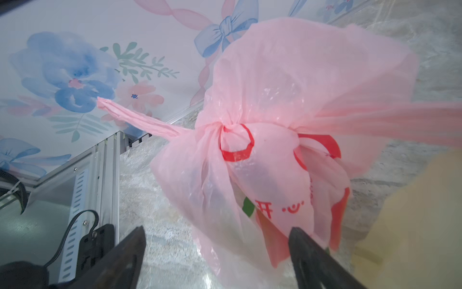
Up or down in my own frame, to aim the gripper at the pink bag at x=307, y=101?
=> up
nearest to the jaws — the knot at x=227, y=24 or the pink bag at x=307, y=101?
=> the pink bag
